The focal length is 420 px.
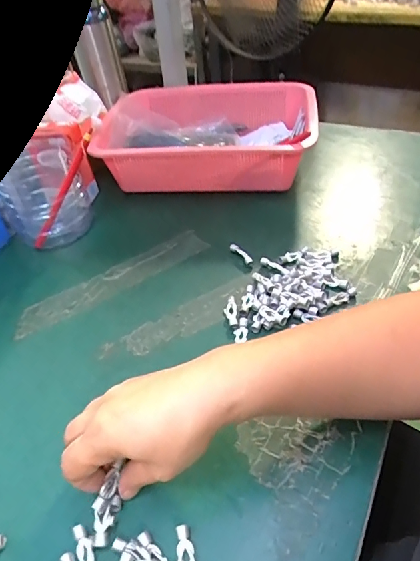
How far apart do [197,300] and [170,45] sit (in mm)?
414

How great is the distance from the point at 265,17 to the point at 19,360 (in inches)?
30.78

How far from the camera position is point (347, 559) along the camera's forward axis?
0.876 feet

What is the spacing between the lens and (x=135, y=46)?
1.731m

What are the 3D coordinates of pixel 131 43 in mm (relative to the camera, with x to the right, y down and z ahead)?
(-317, -959, 1719)

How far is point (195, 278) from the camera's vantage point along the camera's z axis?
18.34 inches

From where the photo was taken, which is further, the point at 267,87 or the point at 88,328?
the point at 267,87

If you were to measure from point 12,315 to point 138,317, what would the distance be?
0.140 metres

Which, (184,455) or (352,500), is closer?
(184,455)

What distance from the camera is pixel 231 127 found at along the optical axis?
655mm

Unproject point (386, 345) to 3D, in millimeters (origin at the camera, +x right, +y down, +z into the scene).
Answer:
(112, 41, 270)

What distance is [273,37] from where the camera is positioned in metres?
0.846

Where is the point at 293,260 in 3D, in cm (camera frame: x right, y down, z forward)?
(9.2, -2.2, 47.3)

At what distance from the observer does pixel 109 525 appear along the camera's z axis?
11.29 inches

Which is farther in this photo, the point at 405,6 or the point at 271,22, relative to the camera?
the point at 405,6

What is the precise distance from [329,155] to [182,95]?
0.238 metres

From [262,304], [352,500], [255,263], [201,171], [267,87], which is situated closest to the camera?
[352,500]

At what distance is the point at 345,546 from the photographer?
0.272 m

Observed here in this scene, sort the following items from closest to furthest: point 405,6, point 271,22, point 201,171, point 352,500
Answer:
point 352,500 < point 201,171 < point 271,22 < point 405,6

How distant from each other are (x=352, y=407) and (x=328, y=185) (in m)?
0.371

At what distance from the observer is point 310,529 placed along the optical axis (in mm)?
280

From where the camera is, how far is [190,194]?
575 mm

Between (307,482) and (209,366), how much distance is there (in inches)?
4.66
